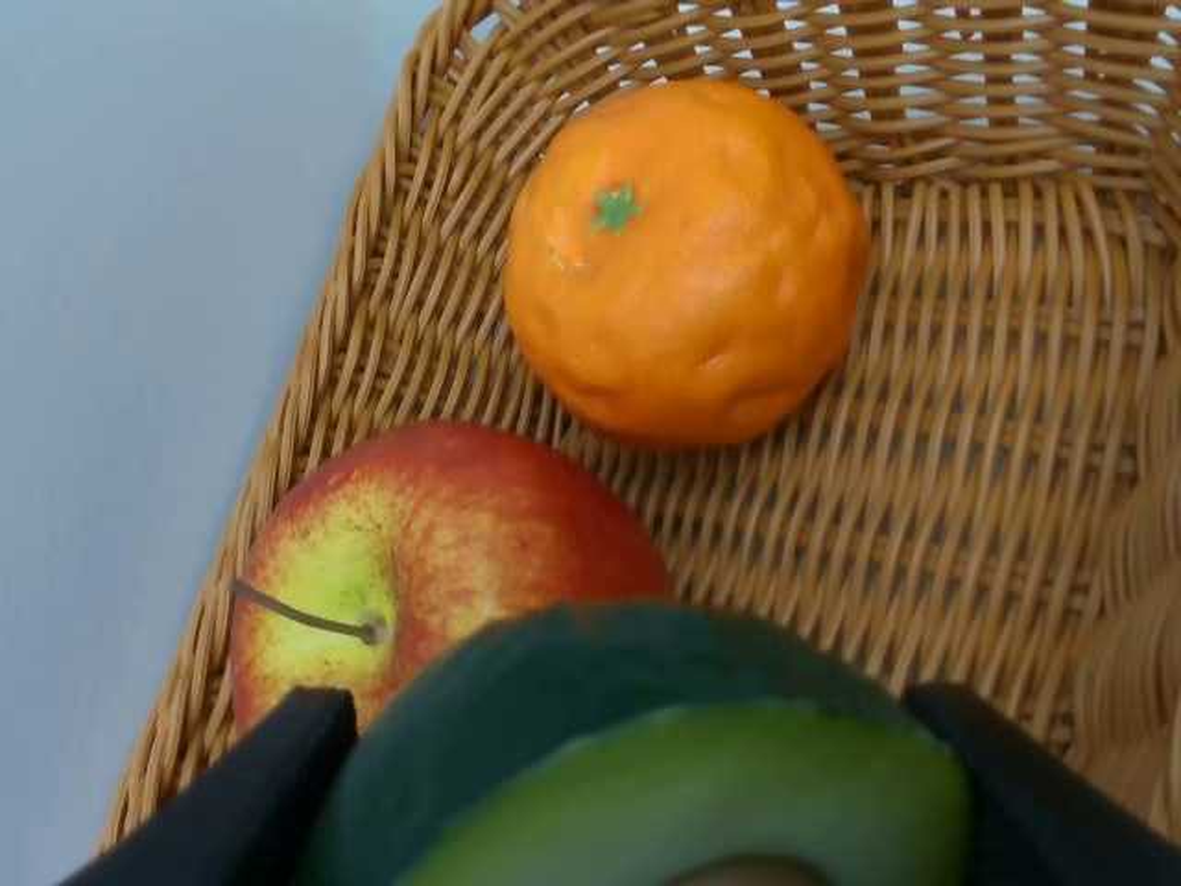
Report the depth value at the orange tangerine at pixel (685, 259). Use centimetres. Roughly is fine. Roughly 18 cm.
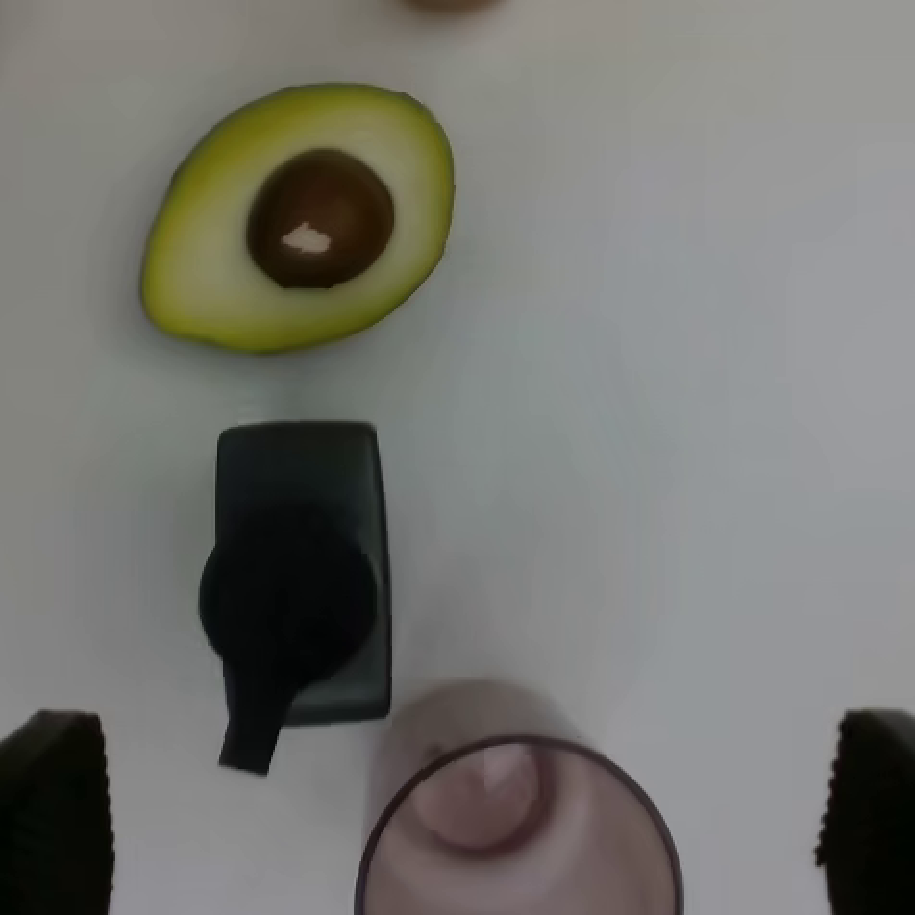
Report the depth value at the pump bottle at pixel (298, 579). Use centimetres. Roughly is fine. Roughly 20 cm.
